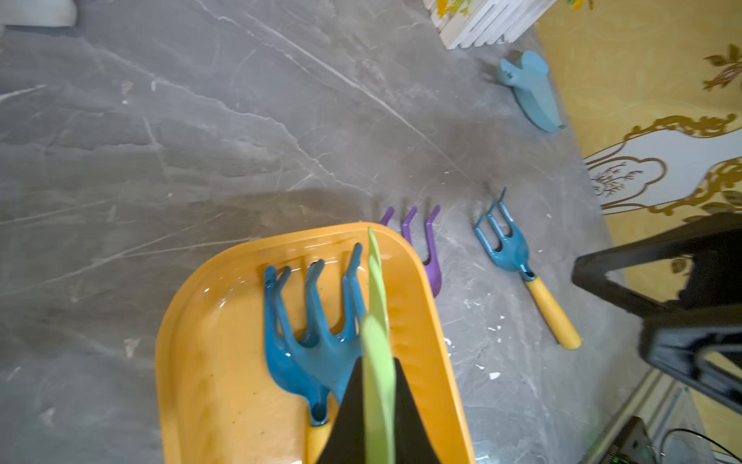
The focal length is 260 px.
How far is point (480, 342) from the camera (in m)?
0.293
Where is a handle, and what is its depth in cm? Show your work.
Pixel: (568, 337)
Endpoints: (531, 280), (575, 348)
Size in pixels = √((575 - 531)² + (348 - 280)²) = 81 px
Real size ≈ 10.1 cm
Distance = focal length × real size / size in pixels = 260 × 10.1 / 81 = 32.4 cm
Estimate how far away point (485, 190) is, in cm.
35.7
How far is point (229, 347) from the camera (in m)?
0.185
